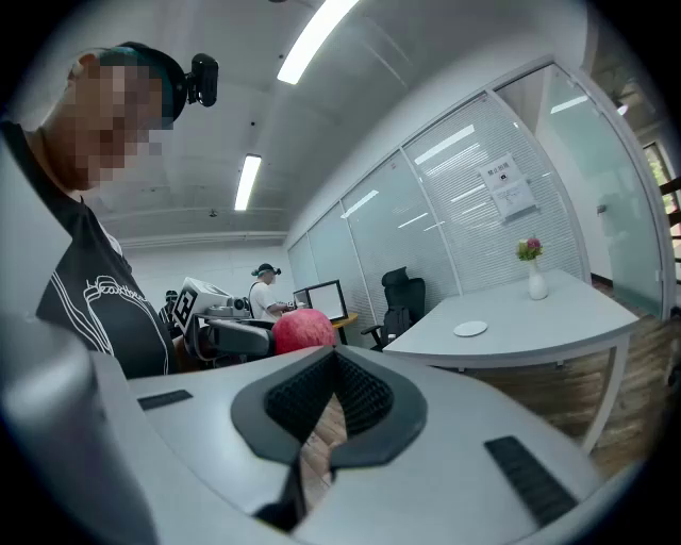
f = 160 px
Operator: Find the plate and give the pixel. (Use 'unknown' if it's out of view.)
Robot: x=468, y=329
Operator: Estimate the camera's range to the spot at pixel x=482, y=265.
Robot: It's 1108 millimeters away.
